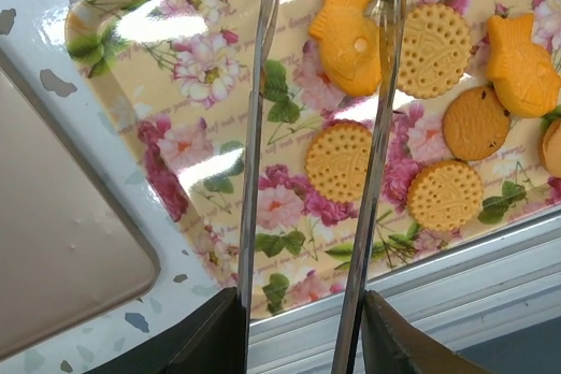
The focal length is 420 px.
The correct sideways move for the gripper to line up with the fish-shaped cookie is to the right.
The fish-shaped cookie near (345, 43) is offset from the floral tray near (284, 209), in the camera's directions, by 4 centimeters to the right, 8 centimeters up and 6 centimeters back.
